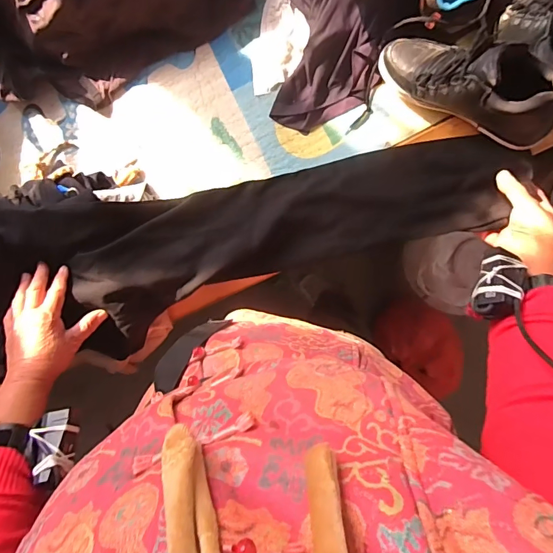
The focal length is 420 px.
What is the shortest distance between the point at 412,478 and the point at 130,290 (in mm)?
404

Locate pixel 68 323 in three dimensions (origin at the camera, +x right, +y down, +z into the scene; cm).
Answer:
(-26.9, 5.7, 53.6)

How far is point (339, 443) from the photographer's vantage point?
25.7cm

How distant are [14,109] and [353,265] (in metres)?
0.980

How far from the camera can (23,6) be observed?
578mm

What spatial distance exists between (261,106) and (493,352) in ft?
1.511

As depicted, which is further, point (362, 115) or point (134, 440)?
point (362, 115)

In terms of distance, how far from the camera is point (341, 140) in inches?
24.75

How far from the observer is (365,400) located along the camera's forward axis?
294 millimetres

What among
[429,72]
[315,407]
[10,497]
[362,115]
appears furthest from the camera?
[362,115]

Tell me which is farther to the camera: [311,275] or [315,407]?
[311,275]

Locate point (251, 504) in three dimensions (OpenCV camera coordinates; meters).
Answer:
(-0.015, 0.125, 0.252)

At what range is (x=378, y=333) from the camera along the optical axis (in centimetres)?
122.3

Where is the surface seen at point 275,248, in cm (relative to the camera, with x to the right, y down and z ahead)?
(-0.4, -4.3, 59.5)

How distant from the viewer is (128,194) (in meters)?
0.628

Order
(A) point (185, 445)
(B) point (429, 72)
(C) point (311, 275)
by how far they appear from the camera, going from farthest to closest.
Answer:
(C) point (311, 275)
(B) point (429, 72)
(A) point (185, 445)

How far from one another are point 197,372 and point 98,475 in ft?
0.457

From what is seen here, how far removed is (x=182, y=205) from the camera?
575 millimetres

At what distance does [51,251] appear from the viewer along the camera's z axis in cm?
53.6

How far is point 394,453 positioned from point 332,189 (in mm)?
399

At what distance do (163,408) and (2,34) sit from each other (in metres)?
0.679

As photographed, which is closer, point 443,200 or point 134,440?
point 134,440

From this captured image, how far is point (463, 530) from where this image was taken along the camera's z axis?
8.58 inches
